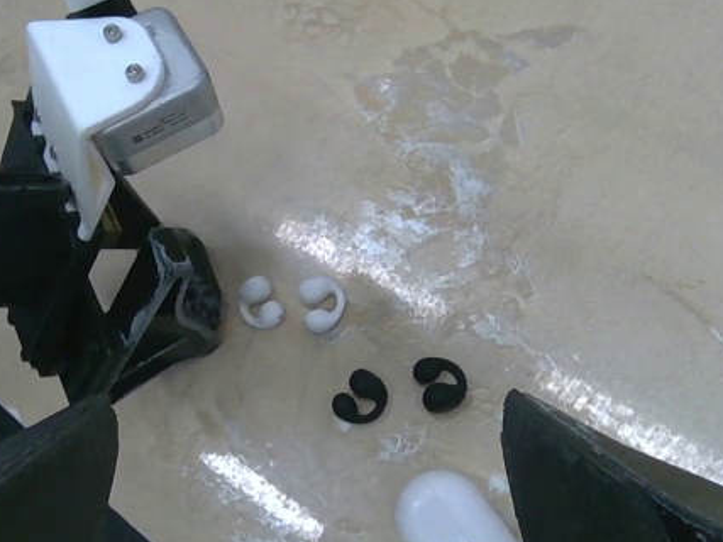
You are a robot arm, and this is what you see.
> The surface at (459, 495) vs the surface at (158, 193): is the first one farther from the camera?
no
> Distance from camera to the surface at (635, 400) minus distance to the surface at (154, 21): what is it?
7.7 cm
> How far off is the surface at (554, 11) from whoever took this picture?
36.1 cm
> Please estimate how far the surface at (525, 409) lies from the surface at (154, 21).
16.5 cm
> The surface at (525, 409) — depth?
13.2 cm
> What depth would a depth sensor at the camera report for the surface at (258, 332)?
34.6 cm
